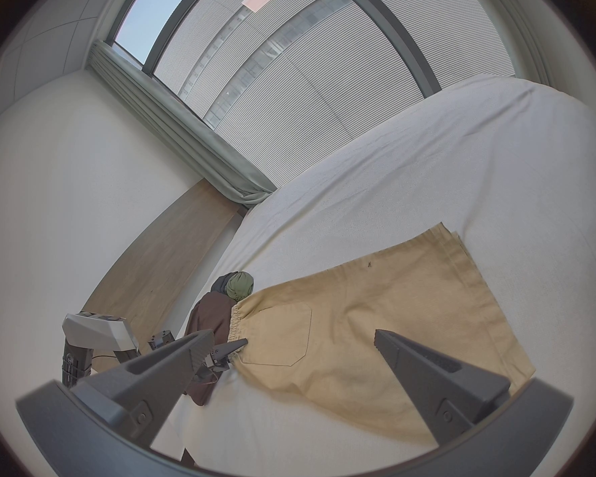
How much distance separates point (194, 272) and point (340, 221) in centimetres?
96.7

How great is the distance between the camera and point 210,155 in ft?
3.761

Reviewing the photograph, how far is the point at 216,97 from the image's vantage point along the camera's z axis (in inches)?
39.21

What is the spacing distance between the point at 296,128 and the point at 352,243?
1067 mm

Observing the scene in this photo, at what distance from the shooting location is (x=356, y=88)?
0.862 meters

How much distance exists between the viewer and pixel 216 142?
3.628 feet

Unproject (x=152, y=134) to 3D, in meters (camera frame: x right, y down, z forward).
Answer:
(-1.216, -0.891, 1.055)

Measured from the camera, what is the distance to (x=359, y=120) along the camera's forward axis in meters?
0.987

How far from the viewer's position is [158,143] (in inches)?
42.63

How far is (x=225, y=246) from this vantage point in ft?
4.112

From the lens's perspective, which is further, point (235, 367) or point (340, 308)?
point (235, 367)

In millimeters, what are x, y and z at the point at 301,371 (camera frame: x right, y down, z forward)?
(5, 189, 210)

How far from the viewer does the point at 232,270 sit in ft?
2.461

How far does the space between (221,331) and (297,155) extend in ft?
3.940

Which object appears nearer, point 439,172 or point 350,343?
point 350,343

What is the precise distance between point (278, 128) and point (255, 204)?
615 mm

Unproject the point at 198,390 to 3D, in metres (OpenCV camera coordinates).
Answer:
(-0.253, 0.386, 0.308)

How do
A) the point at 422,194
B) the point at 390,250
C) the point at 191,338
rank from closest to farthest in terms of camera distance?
1. the point at 191,338
2. the point at 390,250
3. the point at 422,194

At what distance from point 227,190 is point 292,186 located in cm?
56.3

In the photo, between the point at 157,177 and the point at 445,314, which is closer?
the point at 445,314

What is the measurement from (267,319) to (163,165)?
4.697 feet

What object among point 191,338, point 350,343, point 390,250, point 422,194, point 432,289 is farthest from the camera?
point 422,194

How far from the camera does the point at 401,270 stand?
23.5cm
